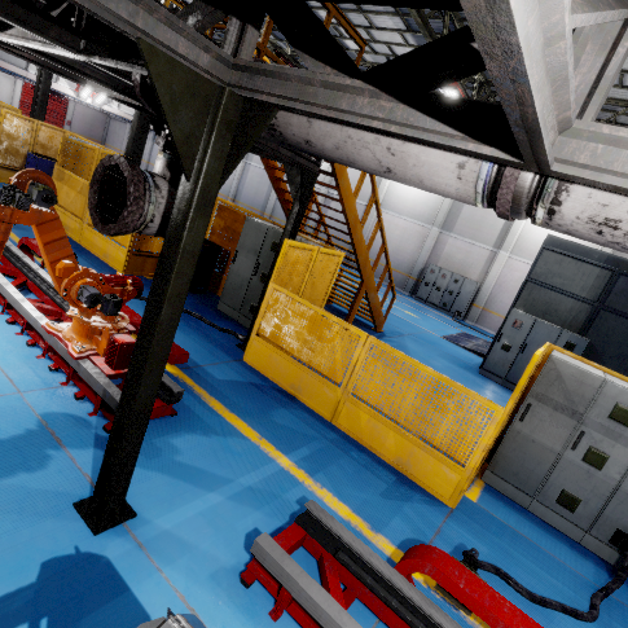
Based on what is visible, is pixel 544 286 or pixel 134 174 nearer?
pixel 134 174

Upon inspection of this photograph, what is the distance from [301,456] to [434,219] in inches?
820

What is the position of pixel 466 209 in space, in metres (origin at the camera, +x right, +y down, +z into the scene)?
(8.32, -5.71, 22.73)

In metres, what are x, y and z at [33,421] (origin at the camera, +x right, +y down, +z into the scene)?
(-2.80, 1.07, 4.08)

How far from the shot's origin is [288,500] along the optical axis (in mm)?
4385

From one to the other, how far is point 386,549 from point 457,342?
12618 mm

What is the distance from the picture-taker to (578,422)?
571cm

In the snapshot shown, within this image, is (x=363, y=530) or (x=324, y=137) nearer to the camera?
(x=324, y=137)

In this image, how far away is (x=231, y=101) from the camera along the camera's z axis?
101 inches

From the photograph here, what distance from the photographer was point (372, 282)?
11.2 m

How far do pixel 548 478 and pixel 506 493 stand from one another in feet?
2.11

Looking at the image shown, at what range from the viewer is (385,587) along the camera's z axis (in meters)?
3.46

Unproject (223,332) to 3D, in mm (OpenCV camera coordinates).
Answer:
(-1806, 364, 8201)

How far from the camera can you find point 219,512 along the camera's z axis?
3.89 metres

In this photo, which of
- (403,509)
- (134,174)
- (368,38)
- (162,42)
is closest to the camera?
(162,42)

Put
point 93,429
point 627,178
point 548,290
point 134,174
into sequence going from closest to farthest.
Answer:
1. point 627,178
2. point 134,174
3. point 93,429
4. point 548,290

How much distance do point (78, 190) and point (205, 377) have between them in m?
7.13

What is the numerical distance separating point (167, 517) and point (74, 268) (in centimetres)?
285

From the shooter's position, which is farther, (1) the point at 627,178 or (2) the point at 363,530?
(2) the point at 363,530

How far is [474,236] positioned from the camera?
73.9ft

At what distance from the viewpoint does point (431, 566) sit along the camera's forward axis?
3407 millimetres

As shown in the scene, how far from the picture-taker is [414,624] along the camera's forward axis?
10.4 ft

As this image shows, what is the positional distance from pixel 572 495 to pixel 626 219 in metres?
5.41
